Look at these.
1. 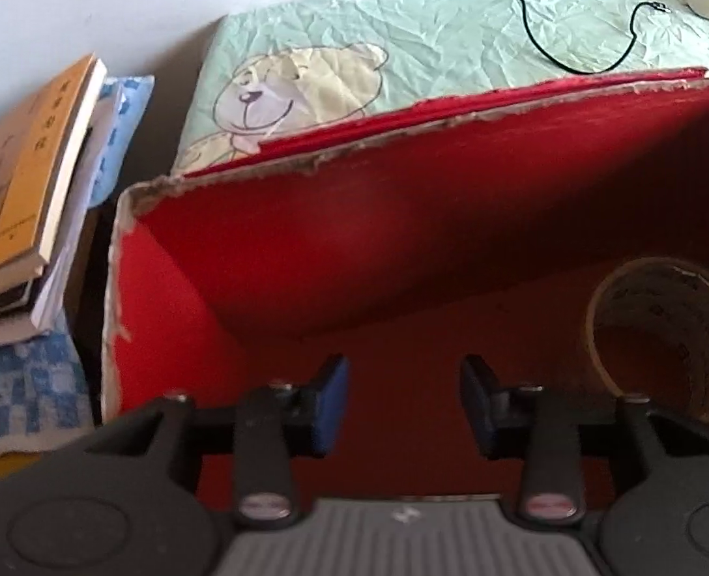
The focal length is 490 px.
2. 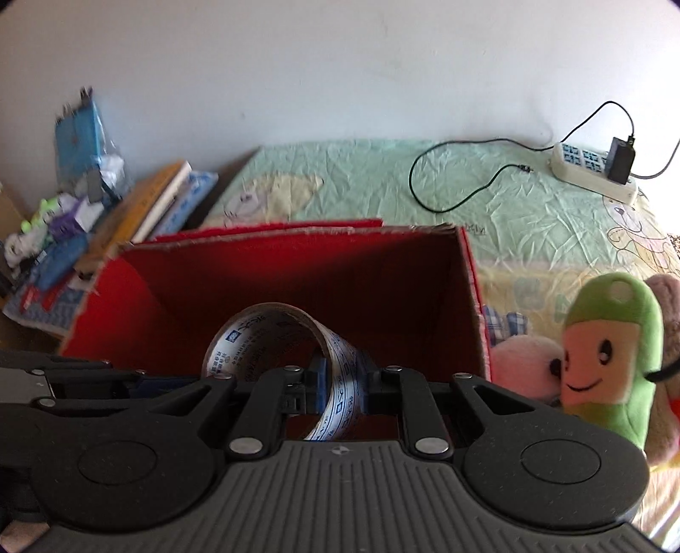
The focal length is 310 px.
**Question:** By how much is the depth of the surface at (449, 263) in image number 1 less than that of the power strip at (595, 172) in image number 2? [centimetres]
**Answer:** 15 cm

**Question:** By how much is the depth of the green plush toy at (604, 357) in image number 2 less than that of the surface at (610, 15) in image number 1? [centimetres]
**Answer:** 28 cm

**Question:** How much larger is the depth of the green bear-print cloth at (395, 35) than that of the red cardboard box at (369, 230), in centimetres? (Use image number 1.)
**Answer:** 21 cm

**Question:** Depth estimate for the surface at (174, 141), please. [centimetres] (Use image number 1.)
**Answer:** 61 cm

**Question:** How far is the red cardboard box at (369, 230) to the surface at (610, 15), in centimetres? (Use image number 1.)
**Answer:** 42 cm

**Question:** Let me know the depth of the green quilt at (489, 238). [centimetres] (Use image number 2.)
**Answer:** 35 cm

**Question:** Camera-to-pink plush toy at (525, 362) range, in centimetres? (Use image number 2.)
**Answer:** 18 cm

